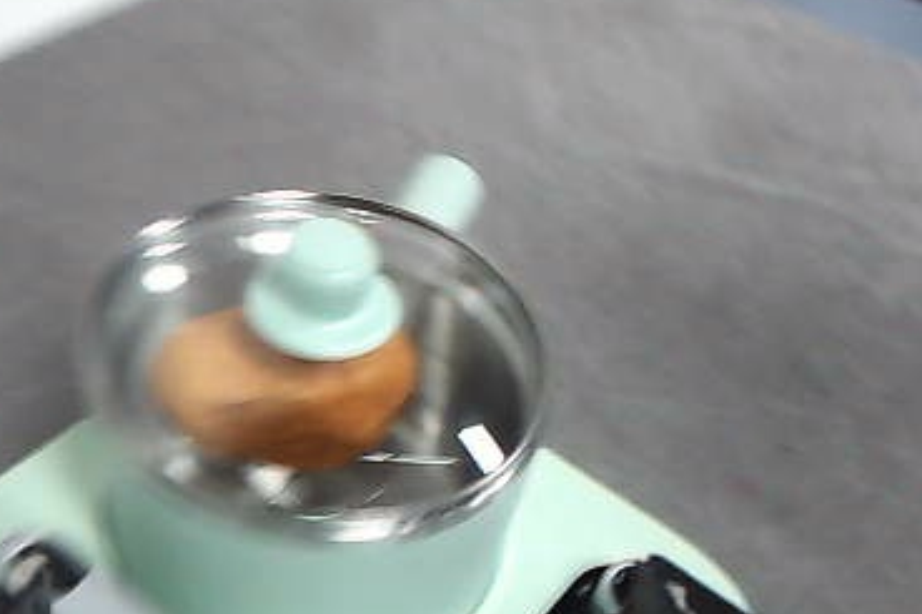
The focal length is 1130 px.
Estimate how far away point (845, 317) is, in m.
0.641
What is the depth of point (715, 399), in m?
0.586
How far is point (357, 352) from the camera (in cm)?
36.8
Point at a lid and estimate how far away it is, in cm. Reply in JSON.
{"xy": [336, 279], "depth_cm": 35.5}
